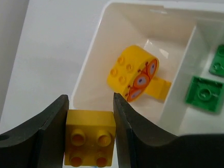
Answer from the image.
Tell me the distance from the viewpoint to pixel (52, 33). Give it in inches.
Around 18.6 in.

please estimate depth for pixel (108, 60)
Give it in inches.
Roughly 10.4 in.

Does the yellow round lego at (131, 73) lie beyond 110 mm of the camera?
yes

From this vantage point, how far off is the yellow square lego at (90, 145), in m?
Maybe 0.125 m.

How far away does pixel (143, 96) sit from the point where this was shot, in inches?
It's roughly 11.5 in from the lens.

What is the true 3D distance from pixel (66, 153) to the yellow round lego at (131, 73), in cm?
My estimate is 12.3 cm.

